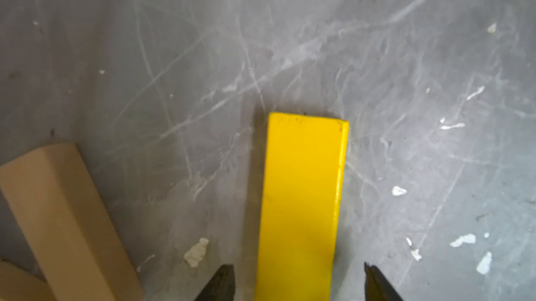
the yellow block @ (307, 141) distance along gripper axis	18 millimetres.
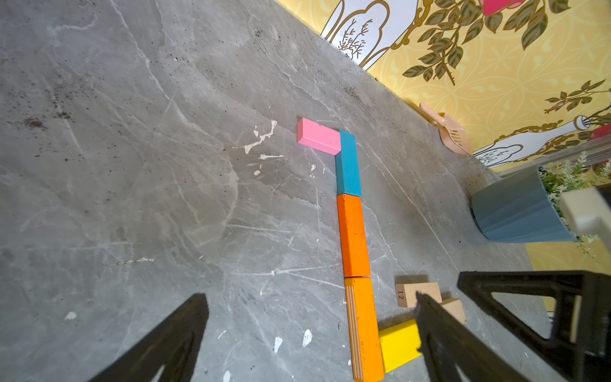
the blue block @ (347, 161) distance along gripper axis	206 millimetres.
